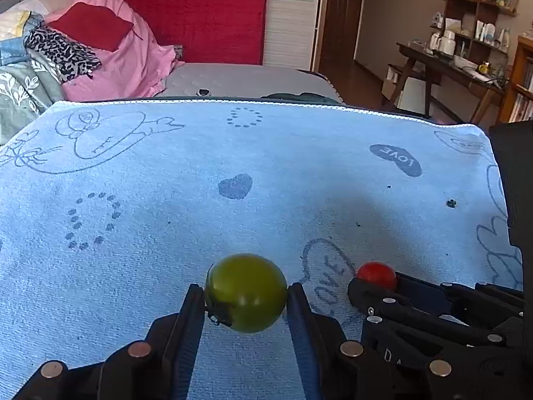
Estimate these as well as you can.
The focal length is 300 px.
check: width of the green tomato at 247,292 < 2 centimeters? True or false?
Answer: False
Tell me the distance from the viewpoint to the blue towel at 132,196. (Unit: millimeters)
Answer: About 250 millimeters
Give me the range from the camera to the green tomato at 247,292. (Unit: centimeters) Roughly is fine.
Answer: About 11 centimeters
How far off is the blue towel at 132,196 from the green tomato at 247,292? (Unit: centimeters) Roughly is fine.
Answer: About 18 centimeters
